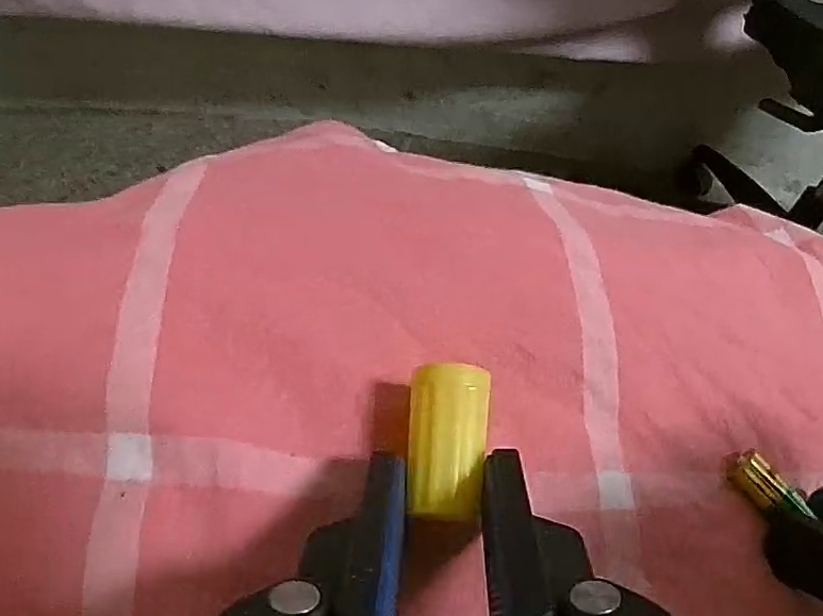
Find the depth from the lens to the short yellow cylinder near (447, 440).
It's 121 millimetres away.
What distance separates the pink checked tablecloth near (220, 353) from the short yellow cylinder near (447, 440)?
Around 50 millimetres, point to point.
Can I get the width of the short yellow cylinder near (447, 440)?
Around 15 millimetres across.
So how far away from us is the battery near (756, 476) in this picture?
It's about 150 millimetres away.
